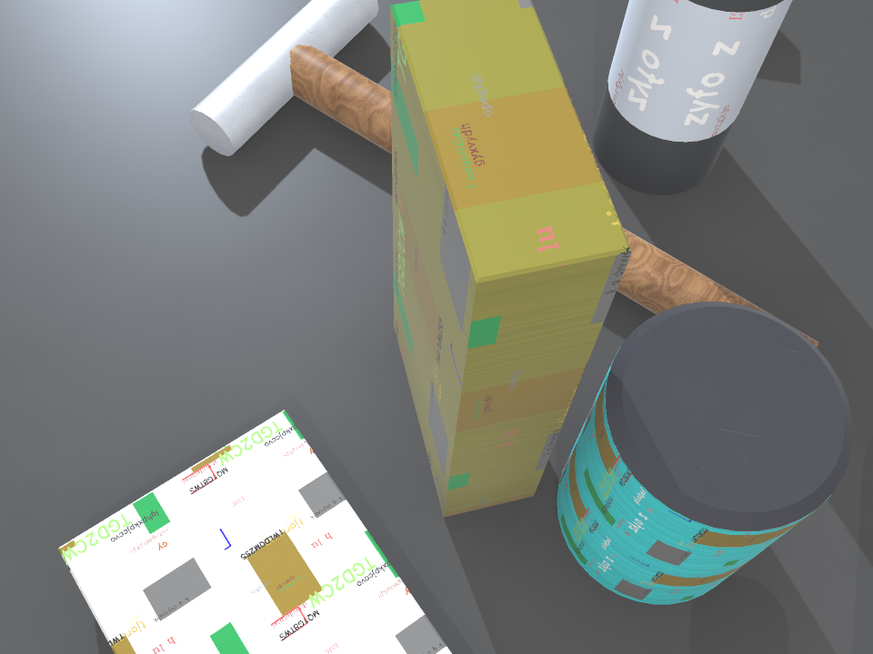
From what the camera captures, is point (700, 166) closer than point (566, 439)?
No

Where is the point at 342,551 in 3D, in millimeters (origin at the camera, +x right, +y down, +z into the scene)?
(-32, 78, 334)

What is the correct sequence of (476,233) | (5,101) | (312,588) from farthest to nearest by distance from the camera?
1. (5,101)
2. (312,588)
3. (476,233)

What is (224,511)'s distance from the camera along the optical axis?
33.9 centimetres

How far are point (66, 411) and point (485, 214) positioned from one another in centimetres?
24.3

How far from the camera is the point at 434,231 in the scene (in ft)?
0.850

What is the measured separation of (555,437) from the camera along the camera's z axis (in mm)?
326

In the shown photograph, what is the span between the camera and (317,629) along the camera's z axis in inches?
12.67

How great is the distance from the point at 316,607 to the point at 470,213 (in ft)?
0.540

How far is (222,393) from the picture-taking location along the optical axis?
1.315ft

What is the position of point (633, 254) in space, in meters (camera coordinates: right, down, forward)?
(0.083, -0.031, 0.409)

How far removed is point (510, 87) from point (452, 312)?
6.0 cm

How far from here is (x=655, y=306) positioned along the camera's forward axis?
0.410 m

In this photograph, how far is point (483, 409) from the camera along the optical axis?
0.938ft

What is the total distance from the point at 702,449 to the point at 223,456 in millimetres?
169

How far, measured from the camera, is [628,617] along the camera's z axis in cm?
36.5

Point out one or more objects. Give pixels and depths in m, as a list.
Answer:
- can (701, 450): 0.279 m

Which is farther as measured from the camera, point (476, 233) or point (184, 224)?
point (184, 224)
